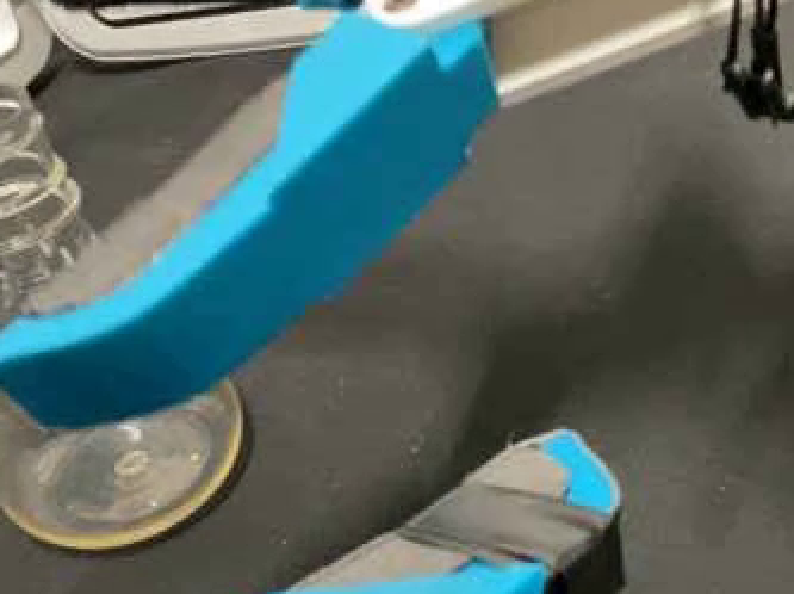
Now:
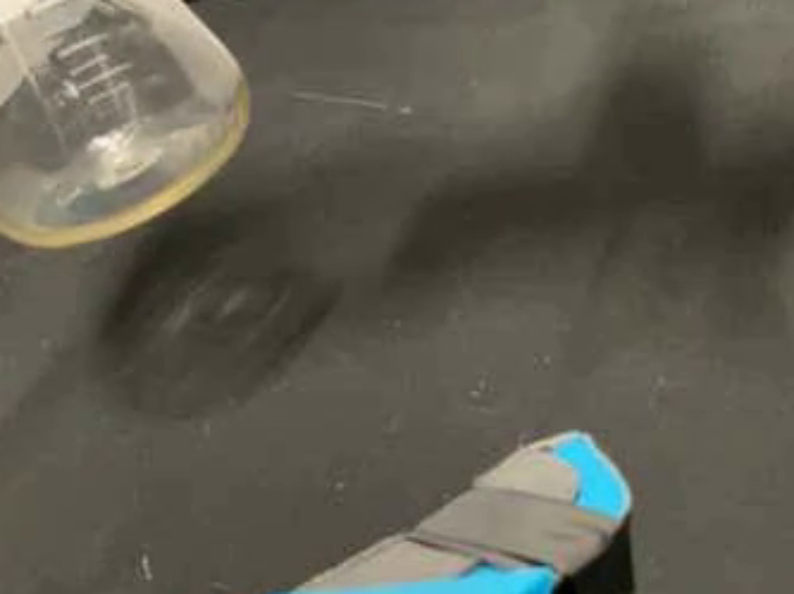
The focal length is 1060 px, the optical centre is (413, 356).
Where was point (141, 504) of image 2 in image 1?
[92, 563]
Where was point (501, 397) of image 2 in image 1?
[440, 449]
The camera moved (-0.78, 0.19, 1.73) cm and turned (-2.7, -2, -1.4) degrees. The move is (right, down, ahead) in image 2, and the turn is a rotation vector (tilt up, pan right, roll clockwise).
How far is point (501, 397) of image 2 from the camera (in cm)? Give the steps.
In image 1: (440, 449)
Lens distortion: small
Corrected for the turn = (440, 449) rotated by (2.7, 2, 1.4) degrees = (475, 400)
Disparity in x = 475 - 501 = -26 px
Pixels from centre = 475 - 413 = 62 px
Depth = (focal length * move right - pixels from centre * move ahead) / disparity = (1060 * (-0.78) - 62 * 1.73) / (-26) = (-826.8 - 107.26) / (-26) = -934.06 / (-26) = 35.9 cm
